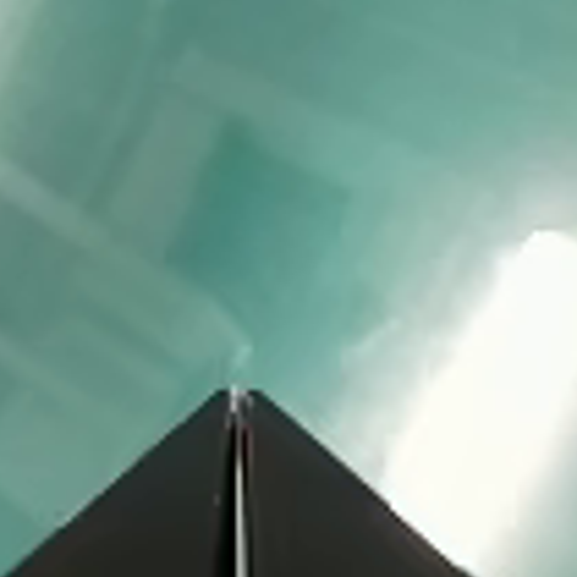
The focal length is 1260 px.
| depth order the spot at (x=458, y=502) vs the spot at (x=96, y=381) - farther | The spot at (x=96, y=381). |
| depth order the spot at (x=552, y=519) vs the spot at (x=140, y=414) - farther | The spot at (x=140, y=414). |
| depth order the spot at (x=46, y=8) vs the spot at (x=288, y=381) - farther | The spot at (x=46, y=8). |
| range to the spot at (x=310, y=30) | 0.50m. |
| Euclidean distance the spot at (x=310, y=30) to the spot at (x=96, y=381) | 0.17m. |
